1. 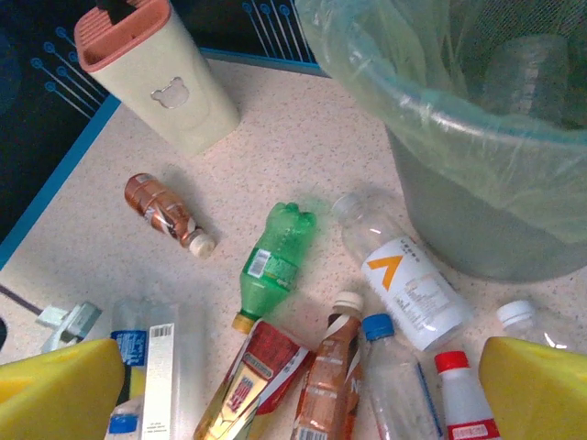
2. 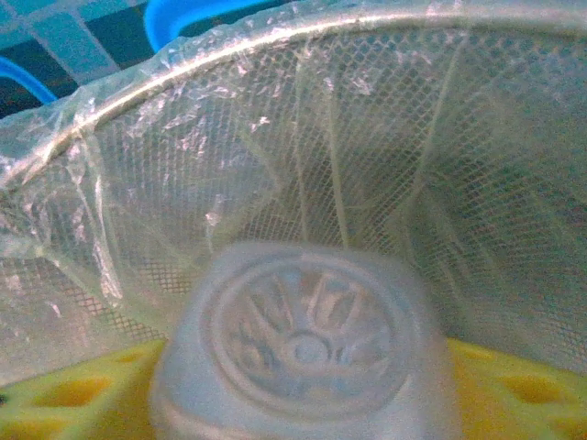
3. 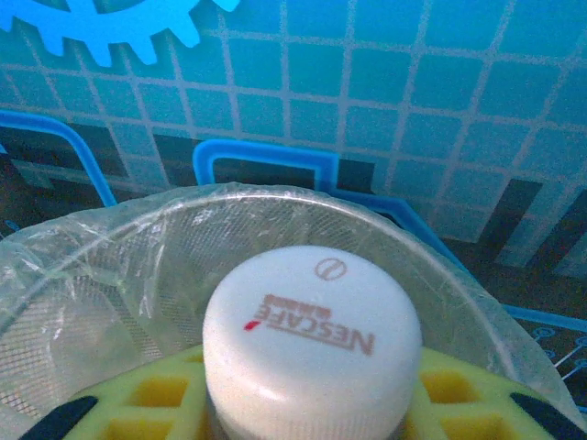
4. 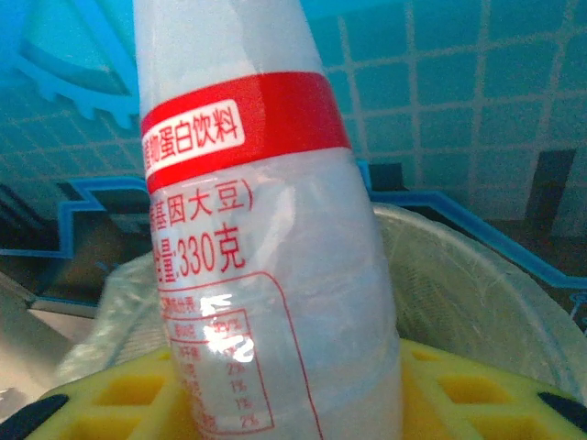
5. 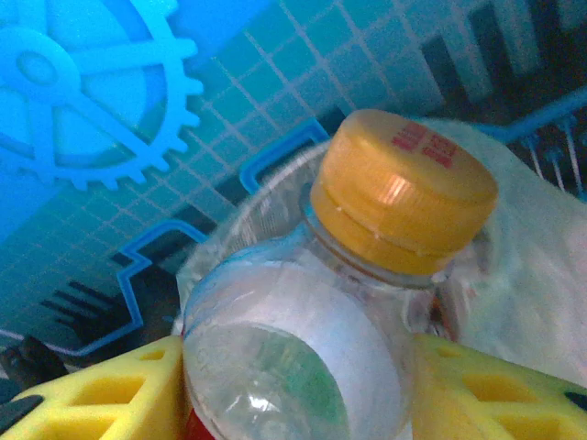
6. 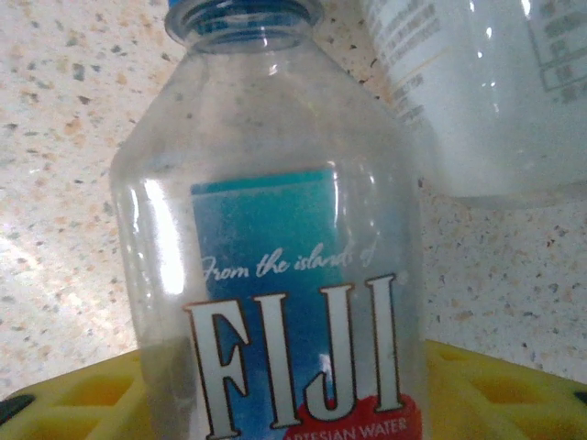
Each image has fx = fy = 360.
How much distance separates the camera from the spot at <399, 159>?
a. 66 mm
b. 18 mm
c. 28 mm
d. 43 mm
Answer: a. 66 mm
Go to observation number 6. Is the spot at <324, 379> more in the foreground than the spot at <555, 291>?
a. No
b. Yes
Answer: b. Yes
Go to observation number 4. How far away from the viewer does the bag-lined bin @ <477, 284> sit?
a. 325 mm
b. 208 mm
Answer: b. 208 mm
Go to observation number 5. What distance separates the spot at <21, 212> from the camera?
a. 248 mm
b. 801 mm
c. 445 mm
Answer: c. 445 mm
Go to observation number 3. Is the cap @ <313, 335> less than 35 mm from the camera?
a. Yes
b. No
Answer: b. No
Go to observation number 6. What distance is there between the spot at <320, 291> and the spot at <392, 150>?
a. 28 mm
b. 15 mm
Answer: a. 28 mm
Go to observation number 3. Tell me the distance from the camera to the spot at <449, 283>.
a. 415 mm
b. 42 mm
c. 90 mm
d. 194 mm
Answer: d. 194 mm
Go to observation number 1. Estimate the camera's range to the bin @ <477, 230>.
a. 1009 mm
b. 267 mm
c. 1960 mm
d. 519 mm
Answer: b. 267 mm
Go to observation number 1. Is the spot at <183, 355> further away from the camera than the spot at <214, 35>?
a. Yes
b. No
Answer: b. No
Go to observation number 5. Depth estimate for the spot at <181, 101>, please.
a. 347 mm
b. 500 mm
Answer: a. 347 mm
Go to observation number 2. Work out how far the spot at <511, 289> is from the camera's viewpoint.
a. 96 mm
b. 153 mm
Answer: b. 153 mm
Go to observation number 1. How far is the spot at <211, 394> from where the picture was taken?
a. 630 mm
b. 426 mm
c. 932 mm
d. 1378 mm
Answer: b. 426 mm
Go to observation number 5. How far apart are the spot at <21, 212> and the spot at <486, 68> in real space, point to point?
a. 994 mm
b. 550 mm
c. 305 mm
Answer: b. 550 mm
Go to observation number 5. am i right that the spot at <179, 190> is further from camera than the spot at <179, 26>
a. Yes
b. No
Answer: a. Yes
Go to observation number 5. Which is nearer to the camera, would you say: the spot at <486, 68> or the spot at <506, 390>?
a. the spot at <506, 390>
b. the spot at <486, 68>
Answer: a. the spot at <506, 390>
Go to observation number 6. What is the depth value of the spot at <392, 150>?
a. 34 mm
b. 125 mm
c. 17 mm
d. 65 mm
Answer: d. 65 mm
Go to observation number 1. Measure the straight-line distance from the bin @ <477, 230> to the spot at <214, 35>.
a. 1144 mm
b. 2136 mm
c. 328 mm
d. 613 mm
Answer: d. 613 mm
